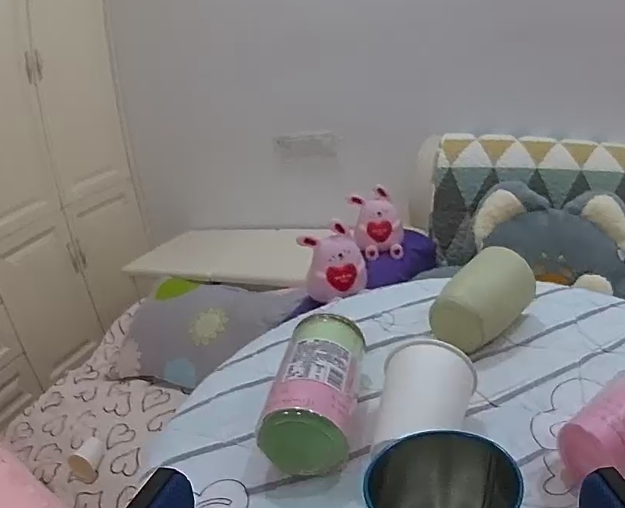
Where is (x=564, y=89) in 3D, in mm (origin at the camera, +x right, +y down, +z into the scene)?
(639, -466, 1066)

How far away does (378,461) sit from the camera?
0.594ft

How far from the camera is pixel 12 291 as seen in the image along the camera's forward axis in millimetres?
1561

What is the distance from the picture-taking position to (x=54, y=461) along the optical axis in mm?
982

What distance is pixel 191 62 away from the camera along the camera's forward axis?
5.382 ft

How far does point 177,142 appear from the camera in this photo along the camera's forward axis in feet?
5.956

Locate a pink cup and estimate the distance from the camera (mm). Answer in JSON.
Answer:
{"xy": [619, 434], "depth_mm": 226}

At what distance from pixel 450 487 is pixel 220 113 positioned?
165.1 centimetres

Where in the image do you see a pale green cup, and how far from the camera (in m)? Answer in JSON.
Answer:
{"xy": [482, 301], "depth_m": 0.408}

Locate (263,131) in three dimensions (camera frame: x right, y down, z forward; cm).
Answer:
(-17.6, -43.0, 160.2)

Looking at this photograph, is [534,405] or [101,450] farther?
[101,450]

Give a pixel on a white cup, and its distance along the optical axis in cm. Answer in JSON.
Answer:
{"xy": [425, 396], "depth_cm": 29.5}

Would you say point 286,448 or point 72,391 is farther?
point 72,391

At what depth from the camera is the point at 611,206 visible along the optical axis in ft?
2.866

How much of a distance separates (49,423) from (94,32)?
5.197 ft

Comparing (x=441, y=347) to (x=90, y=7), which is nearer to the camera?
(x=441, y=347)

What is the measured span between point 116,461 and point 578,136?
1.431 metres

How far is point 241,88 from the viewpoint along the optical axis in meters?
1.579

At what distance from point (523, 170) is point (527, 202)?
13.3 cm

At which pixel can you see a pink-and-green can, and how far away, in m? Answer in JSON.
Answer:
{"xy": [314, 396], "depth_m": 0.305}

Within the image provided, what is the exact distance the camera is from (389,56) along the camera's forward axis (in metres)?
1.288
